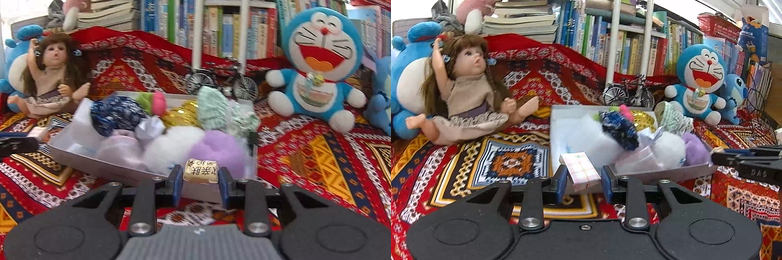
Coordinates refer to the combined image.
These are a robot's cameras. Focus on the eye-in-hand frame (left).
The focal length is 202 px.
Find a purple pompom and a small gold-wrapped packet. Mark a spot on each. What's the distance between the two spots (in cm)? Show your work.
Purple pompom: pixel (216, 148), depth ~ 22.9 cm
Small gold-wrapped packet: pixel (201, 173), depth ~ 14.0 cm
Gap in the image plane ~ 1.9 cm
Depth gap = 22.9 - 14.0 = 8.9 cm
Straight-line distance = sqrt(gap in the image plane**2 + depth gap**2) = sqrt(1.9**2 + 8.9**2) = 9.1 cm
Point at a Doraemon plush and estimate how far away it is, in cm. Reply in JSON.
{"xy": [319, 66], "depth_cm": 32.3}
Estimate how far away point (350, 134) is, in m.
0.333
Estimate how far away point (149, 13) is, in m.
0.453
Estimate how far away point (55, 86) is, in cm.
37.5
